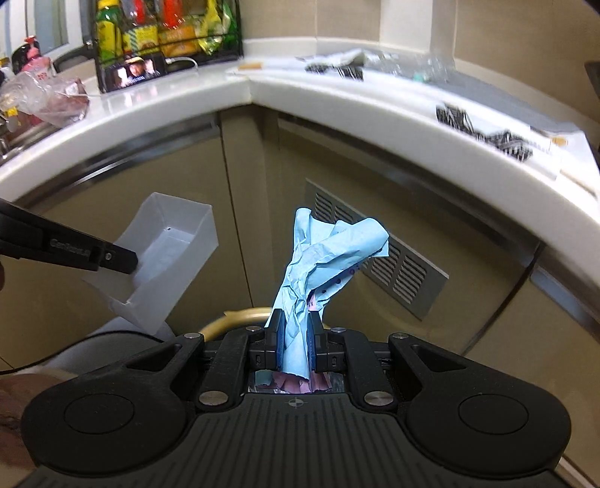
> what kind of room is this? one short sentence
It looks like a kitchen.
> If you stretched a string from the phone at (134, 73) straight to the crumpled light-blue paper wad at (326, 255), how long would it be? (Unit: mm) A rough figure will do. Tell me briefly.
I get 680 millimetres.
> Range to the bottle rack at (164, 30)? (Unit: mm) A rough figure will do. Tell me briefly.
Estimated at 487 millimetres.
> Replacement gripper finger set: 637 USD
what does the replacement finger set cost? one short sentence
The replacement gripper finger set costs 637 USD.
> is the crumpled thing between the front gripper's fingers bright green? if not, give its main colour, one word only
Blue
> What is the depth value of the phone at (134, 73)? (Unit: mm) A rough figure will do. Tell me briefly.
About 487 millimetres from the camera.
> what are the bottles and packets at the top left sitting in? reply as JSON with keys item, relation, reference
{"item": "bottles and packets", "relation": "in", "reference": "black wire rack"}
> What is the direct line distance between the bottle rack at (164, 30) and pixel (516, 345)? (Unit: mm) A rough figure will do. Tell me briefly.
Looks like 901 millimetres.
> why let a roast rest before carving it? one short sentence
Resting helps the meat hold on to its juices when it's cut.
